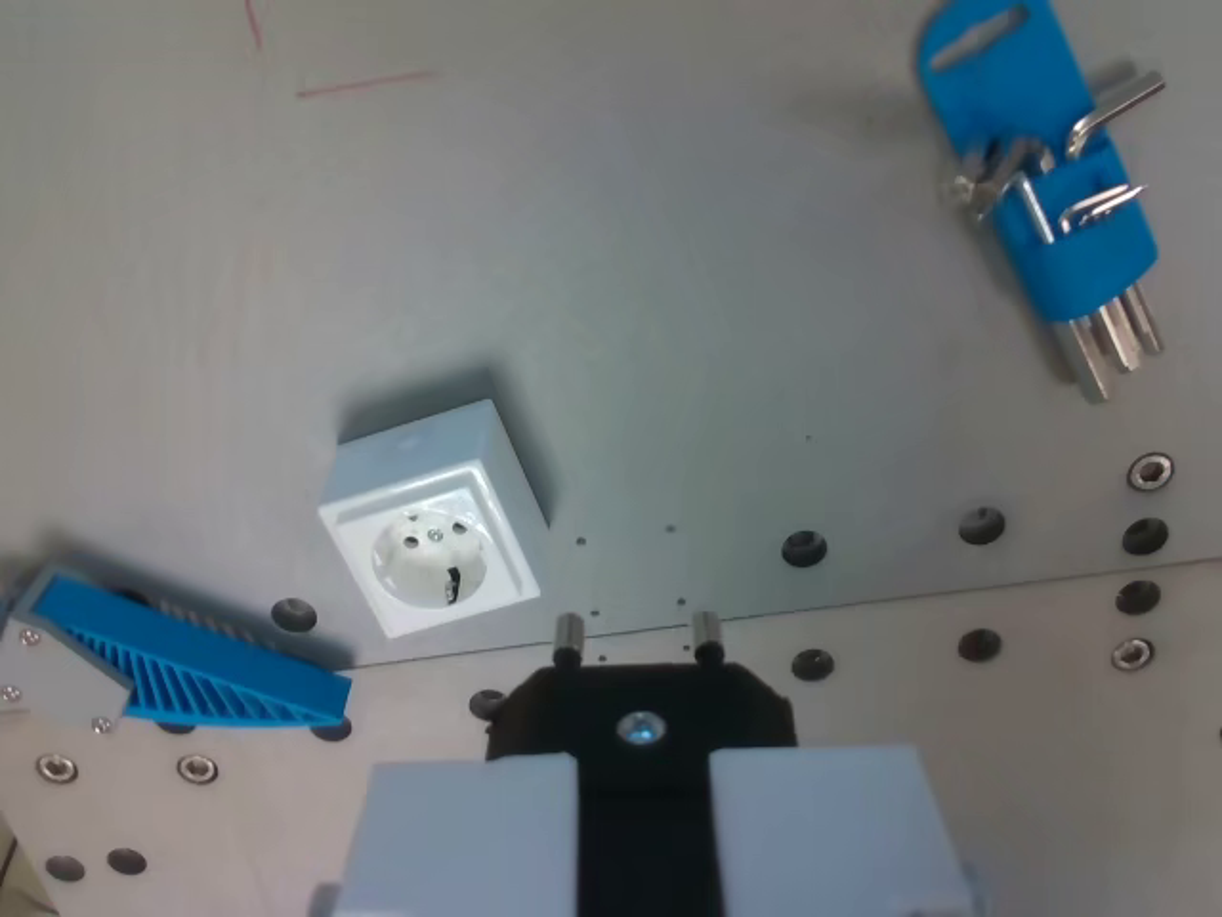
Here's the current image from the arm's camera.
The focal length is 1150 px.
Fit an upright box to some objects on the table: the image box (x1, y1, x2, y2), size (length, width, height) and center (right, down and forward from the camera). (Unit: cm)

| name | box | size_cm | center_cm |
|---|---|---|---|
| white power socket | [319, 401, 546, 638] | [6.1, 5.7, 4.8] | [-5.9, 1.8, 40.4] |

